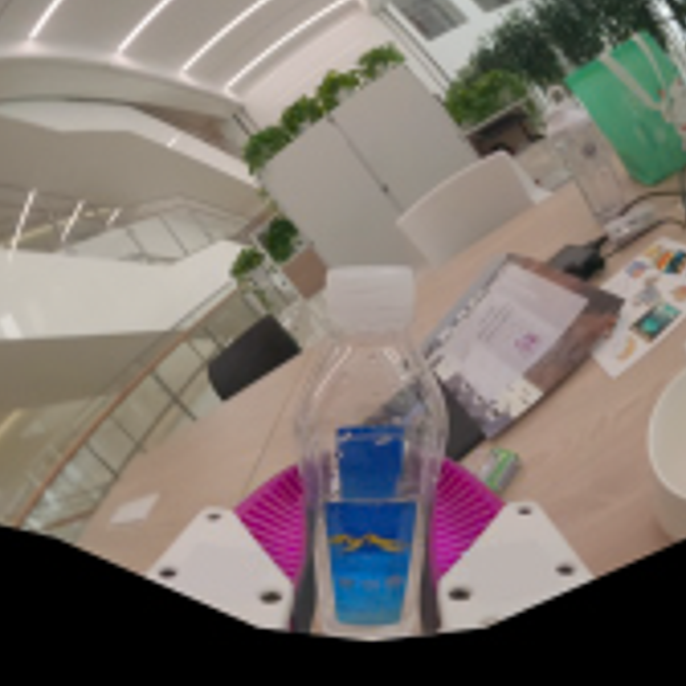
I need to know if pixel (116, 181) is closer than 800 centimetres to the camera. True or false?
True.
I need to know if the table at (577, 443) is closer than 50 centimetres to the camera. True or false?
True.
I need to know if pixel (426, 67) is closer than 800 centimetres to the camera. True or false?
True.
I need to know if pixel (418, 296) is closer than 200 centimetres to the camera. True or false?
True.
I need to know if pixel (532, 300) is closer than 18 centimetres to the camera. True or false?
False.
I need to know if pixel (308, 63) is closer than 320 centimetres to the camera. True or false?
False.
